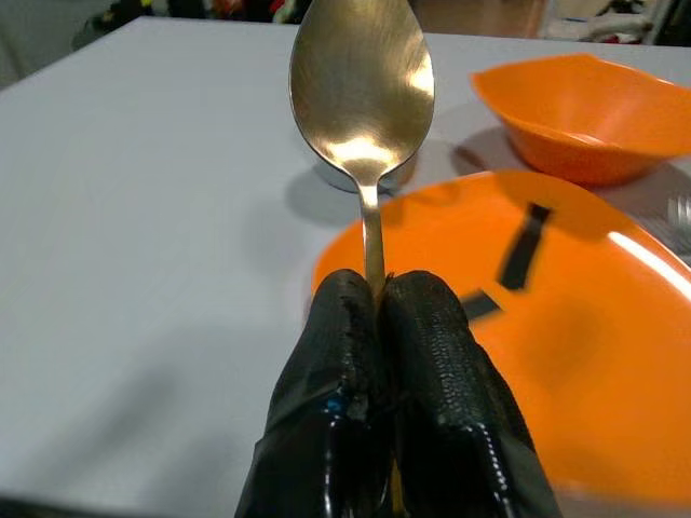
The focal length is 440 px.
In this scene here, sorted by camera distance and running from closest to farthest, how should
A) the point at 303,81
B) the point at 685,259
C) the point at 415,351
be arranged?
the point at 415,351, the point at 303,81, the point at 685,259

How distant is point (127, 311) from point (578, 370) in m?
0.233

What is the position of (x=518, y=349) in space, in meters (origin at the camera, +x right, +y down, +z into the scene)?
(0.085, 0.046, 0.210)

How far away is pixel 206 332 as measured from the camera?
0.744ft

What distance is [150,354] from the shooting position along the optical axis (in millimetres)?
218

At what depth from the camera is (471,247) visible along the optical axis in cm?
26.0

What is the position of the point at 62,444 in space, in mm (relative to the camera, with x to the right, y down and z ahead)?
(-121, 81, 186)

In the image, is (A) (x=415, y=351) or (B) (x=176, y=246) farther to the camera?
(B) (x=176, y=246)

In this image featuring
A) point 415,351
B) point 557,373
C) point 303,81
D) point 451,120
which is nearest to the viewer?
point 415,351

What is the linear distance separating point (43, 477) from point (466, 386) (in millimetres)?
196

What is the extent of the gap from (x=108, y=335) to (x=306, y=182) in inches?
6.59

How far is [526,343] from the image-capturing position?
21.2cm

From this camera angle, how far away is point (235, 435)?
187 millimetres

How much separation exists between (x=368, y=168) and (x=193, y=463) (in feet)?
0.465

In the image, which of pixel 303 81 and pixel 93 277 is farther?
pixel 93 277

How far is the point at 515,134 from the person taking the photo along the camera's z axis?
308 mm

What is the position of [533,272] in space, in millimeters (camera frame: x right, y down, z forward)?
(107, 10, 245)

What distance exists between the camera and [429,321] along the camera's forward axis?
0.072 m

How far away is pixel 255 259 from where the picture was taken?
26.6 cm

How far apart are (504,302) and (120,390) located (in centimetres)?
19.6

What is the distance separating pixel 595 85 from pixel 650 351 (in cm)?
26.0

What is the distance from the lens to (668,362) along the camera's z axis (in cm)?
20.5
